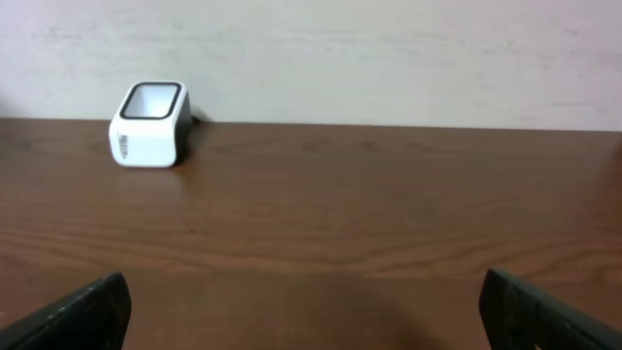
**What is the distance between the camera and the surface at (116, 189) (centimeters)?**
about 42.1 cm

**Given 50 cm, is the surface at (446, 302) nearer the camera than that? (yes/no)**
yes

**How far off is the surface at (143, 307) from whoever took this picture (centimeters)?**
about 27.8 cm

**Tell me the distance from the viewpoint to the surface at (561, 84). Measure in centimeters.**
about 56.3 cm

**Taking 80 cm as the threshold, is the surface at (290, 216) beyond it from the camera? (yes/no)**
no

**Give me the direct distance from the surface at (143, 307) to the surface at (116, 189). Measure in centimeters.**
about 19.8 cm

